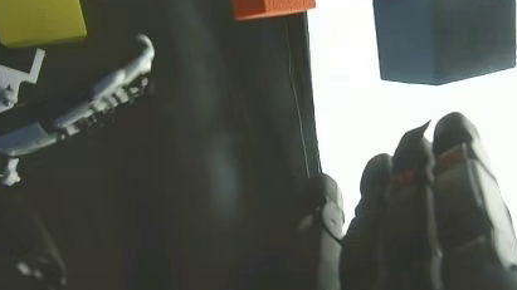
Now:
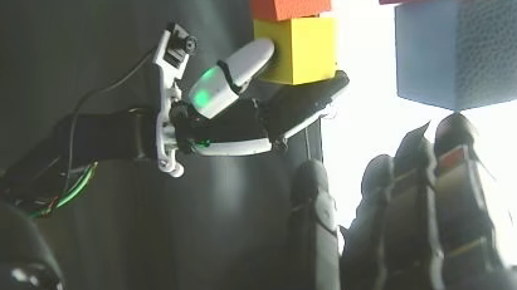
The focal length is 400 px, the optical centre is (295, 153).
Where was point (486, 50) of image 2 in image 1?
[460, 25]
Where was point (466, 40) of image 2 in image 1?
[440, 16]
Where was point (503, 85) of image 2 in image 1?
[480, 58]
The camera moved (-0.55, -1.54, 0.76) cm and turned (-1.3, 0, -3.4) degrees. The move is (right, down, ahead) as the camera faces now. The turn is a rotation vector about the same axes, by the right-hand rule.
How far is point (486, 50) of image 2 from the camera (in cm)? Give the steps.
Match in image 1: (460, 25)
Lens distortion: small
Without the rotation = (460, 25) rotated by (1.3, 0, 3.4) degrees = (469, 25)
Shift in y = 25 - 50 = -25 px
Pixels from centre = 25 - 153 = -128 px
Depth = (focal length · move down - pixels from centre · move ahead) / shift = (400 · (-1.54) - (-128) · 0.76) / (-25) = (-616 - (-97.28)) / (-25) = -518.72 / (-25) = 20.7 cm
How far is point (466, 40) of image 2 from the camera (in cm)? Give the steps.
Match in image 1: (440, 16)
Lens distortion: small
Without the rotation = (440, 16) rotated by (1.3, 0, 3.4) degrees = (449, 15)
Shift in y = 15 - 40 = -25 px
Pixels from centre = 15 - 153 = -138 px
Depth = (focal length · move down - pixels from centre · move ahead) / shift = (400 · (-1.54) - (-138) · 0.76) / (-25) = (-616 - (-104.88)) / (-25) = -511.12 / (-25) = 20.4 cm
